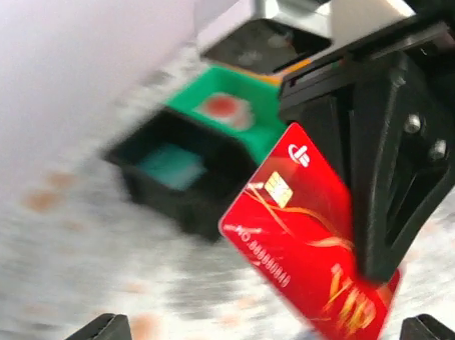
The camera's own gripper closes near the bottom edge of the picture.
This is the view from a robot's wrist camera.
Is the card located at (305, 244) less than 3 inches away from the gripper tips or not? Yes
